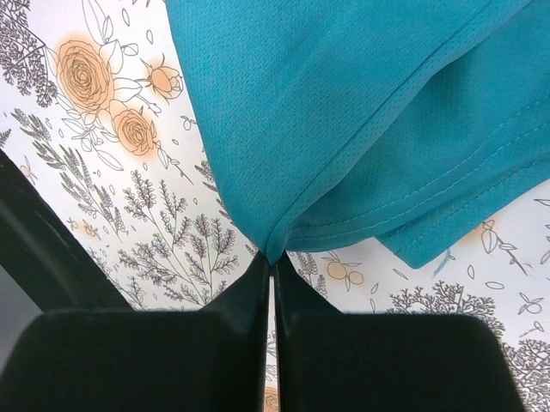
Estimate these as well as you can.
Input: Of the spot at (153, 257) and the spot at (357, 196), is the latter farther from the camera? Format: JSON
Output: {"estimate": false}
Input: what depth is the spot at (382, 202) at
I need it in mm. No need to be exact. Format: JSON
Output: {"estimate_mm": 137}
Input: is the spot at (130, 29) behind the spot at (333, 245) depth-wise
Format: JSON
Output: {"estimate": true}
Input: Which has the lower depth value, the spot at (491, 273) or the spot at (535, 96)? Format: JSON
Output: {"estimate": "spot at (535, 96)"}
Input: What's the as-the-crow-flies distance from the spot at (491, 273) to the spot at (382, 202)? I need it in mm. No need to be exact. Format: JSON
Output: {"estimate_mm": 68}
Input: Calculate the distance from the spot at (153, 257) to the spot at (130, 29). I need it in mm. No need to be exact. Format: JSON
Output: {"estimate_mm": 141}
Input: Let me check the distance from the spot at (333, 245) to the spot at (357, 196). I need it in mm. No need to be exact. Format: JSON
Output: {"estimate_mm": 24}
